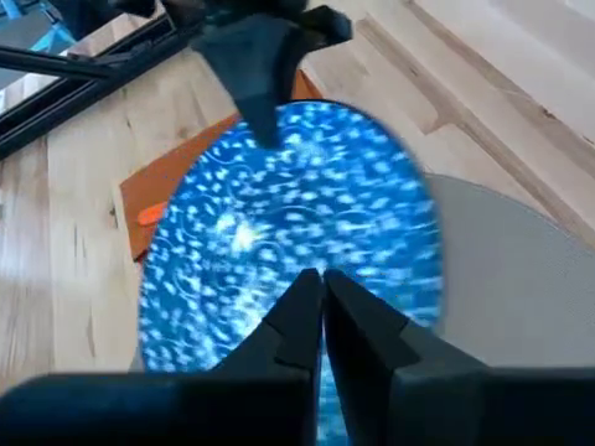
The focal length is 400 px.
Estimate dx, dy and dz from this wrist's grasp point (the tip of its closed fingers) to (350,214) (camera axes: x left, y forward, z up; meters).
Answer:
(-0.021, 0.108, 0.023)

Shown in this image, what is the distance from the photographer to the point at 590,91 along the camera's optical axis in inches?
12.75

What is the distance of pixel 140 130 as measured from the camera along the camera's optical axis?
1.606 feet

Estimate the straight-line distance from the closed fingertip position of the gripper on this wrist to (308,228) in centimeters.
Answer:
12.5

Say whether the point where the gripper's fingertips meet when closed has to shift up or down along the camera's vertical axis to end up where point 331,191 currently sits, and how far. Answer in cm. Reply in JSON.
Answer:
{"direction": "up", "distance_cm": 3.6}

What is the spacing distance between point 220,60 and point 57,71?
1.193 feet

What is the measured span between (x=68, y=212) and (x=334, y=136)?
370 millimetres

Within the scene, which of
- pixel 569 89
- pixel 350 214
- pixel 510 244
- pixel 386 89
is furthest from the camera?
pixel 386 89

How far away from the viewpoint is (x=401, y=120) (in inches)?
14.57

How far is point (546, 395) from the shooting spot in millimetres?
36

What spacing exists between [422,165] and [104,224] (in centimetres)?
32.9

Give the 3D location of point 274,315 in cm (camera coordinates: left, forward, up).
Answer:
(0.4, 7.6, -1.7)

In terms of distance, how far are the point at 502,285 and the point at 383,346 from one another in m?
0.245

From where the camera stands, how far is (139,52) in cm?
53.1

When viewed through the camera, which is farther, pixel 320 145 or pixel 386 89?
pixel 386 89

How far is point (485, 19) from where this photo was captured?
397 mm

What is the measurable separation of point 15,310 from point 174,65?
353 millimetres

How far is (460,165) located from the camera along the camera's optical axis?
329 millimetres

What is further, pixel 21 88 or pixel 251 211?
pixel 21 88

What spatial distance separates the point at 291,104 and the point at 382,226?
0.098 m

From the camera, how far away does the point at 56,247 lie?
0.440 meters

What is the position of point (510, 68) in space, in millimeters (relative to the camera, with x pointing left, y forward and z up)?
(-187, 359, 136)

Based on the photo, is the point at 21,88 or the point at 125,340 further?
the point at 21,88

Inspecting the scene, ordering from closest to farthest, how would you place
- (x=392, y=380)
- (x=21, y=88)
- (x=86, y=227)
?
1. (x=392, y=380)
2. (x=86, y=227)
3. (x=21, y=88)

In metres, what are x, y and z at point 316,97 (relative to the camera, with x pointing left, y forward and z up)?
(-0.019, 0.406, 0.126)

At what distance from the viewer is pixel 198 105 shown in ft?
1.557

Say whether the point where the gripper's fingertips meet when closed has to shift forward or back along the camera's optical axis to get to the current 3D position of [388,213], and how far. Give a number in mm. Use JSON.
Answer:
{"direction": "forward", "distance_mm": 93}
